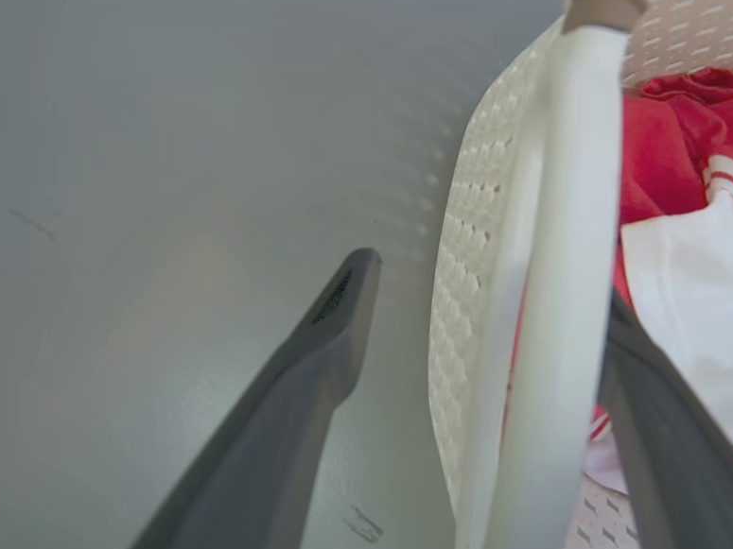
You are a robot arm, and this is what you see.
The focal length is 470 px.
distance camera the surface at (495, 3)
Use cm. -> 19.3
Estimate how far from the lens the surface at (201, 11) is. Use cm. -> 19.6
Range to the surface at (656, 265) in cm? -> 13.7
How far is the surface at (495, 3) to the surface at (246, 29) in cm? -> 11.0
